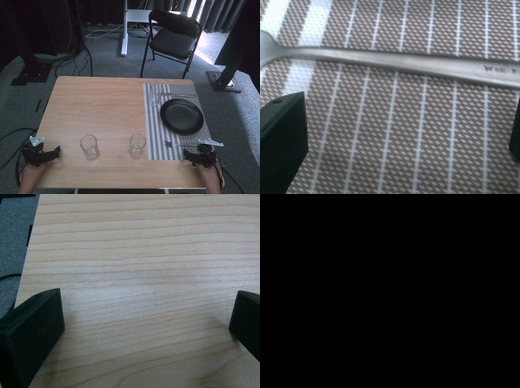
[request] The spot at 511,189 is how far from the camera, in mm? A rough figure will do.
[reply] 98 millimeters, roughly.
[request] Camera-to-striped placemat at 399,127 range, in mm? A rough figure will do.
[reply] Somewhere near 108 millimeters.
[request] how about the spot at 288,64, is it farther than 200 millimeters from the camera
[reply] No.
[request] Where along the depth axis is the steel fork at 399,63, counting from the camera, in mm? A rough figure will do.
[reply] Roughly 113 millimeters from the viewpoint.
